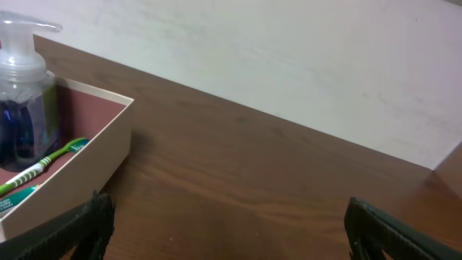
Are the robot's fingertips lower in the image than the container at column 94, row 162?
Yes.
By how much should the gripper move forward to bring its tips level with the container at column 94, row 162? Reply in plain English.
The fingertips would come level with the container at column 94, row 162 after a forward move of 12.7 centimeters.
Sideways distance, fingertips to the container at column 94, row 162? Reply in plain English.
Lining my fingers up with the container at column 94, row 162 takes a sideways move of 13.7 centimeters to the left.
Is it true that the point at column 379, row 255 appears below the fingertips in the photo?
Yes.
